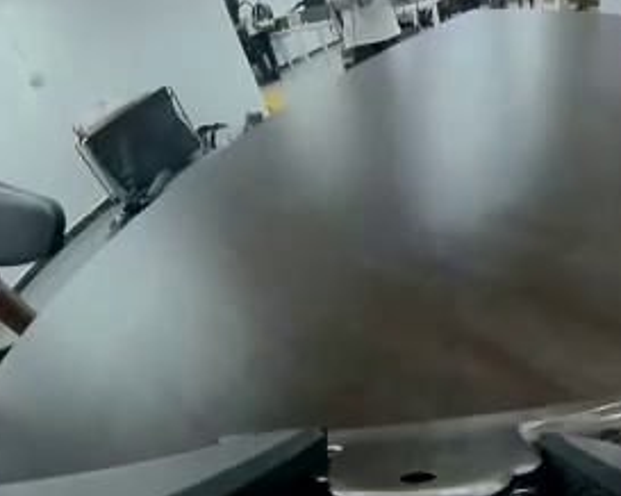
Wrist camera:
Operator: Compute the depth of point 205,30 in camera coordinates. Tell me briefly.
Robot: About 313.0cm from the camera.
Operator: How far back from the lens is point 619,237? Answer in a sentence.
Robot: I'd say 13.8cm.
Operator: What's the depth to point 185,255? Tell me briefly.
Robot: 30.8cm.
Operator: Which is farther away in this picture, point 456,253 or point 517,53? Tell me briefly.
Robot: Point 517,53, I'd say.
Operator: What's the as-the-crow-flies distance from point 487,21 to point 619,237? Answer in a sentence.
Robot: That's roughly 71.3cm.
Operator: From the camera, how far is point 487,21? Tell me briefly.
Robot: 61.4cm, roughly.
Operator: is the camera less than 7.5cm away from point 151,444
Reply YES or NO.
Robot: NO
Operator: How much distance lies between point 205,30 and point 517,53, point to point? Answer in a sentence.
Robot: That's roughly 348.9cm.
